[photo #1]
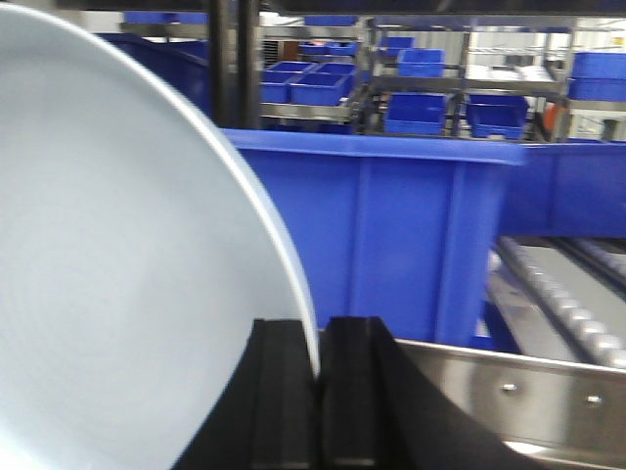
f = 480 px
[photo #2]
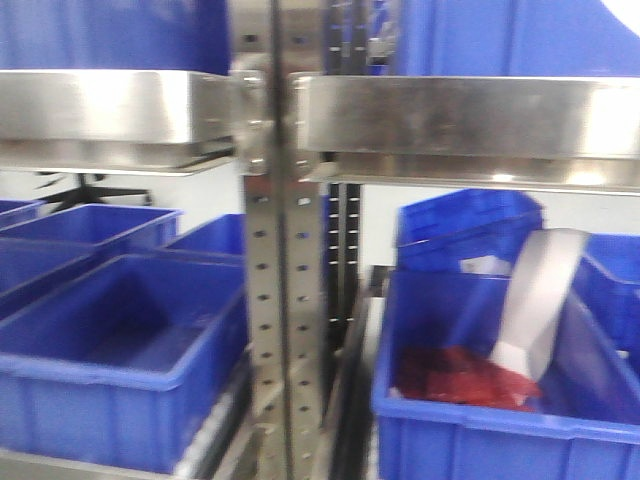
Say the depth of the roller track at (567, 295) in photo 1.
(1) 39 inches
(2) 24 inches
(2)

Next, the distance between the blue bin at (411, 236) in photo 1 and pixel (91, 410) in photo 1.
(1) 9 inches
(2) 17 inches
(1)

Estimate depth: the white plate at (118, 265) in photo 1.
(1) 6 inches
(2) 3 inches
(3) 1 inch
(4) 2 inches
(1)

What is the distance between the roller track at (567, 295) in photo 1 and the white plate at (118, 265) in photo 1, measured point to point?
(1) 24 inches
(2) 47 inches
(1)

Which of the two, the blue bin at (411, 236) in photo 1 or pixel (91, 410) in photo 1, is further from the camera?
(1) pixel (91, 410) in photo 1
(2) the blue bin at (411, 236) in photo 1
(2)

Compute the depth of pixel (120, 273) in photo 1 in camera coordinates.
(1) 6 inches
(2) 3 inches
(1)

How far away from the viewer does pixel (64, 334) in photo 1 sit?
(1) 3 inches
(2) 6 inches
(2)

